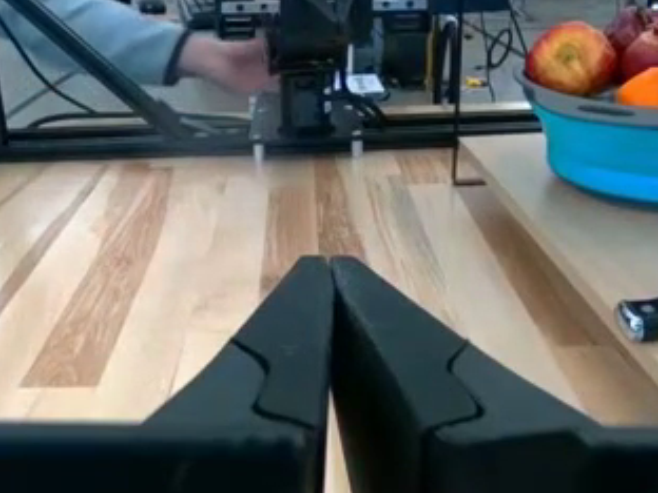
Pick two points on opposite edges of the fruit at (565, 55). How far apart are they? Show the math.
Real span ≈ 5.9 cm
Endpoints: (535, 45), (615, 72)
Span in the image = √((615 − 535)² + (72 − 45)²) = 84 px
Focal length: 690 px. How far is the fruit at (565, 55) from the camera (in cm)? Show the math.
Depth = focal length × real span ÷ span in the image = 690 × 5.9 ÷ 84 = 48.5 cm
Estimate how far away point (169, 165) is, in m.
0.735
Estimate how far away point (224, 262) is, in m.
0.520
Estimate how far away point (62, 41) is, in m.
0.724
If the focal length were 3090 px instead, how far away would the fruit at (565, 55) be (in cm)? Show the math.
Depth = focal length × real span ÷ span in the image = 3090 × 5.9 ÷ 84 = 217.0 cm
